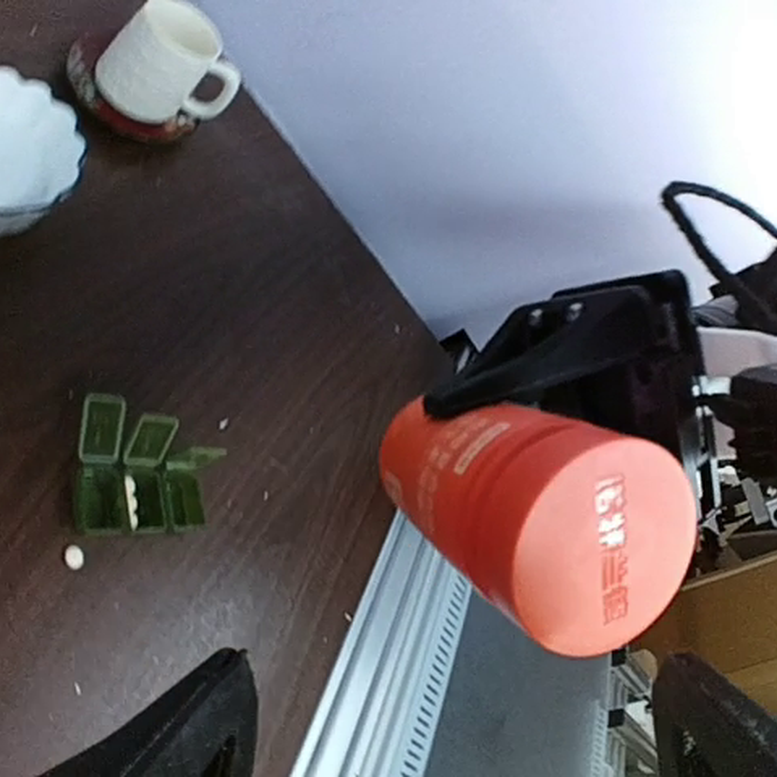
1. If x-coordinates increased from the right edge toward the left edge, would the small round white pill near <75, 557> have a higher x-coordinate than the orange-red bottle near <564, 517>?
Yes.
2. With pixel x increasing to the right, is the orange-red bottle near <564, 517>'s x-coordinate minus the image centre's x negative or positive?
Positive.
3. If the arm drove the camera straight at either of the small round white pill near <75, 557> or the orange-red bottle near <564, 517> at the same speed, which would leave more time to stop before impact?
The small round white pill.
